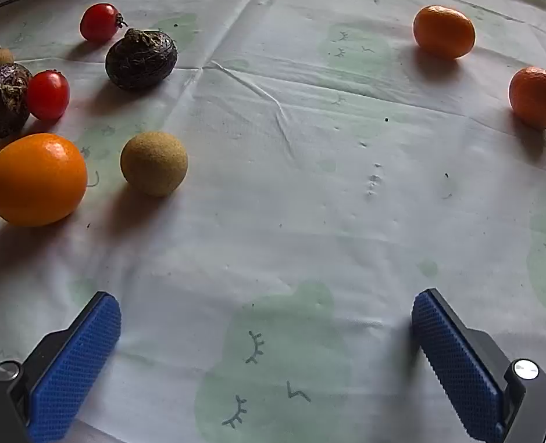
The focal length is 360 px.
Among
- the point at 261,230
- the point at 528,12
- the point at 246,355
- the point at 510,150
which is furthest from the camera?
the point at 528,12

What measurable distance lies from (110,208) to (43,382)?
0.274 feet

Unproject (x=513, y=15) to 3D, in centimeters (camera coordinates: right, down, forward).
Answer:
(24.4, -19.9, 25.2)

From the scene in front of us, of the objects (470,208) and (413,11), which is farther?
(413,11)

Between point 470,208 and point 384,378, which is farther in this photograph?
point 470,208

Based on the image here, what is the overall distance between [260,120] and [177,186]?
52 mm

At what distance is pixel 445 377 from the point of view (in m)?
0.085

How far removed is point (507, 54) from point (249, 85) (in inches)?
8.02

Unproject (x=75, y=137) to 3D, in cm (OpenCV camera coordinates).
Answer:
(-9.9, -4.0, 15.5)

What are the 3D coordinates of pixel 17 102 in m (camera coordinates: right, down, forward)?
(-0.132, -0.059, 0.143)

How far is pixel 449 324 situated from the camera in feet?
0.286

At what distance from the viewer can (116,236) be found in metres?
0.128

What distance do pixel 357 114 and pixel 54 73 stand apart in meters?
0.159

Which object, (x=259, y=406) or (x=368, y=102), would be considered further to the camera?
(x=368, y=102)

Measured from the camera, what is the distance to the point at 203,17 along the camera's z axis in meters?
0.213

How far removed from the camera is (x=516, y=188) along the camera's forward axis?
141 millimetres

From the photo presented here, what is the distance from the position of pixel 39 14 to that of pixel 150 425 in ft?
1.132

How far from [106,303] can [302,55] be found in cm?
16.4

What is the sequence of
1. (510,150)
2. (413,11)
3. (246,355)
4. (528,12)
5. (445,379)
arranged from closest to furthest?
(445,379)
(246,355)
(510,150)
(413,11)
(528,12)

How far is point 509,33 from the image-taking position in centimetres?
22.7

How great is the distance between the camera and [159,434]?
9.3 cm

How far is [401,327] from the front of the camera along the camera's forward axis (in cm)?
11.1

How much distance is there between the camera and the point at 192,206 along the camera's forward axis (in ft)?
0.442
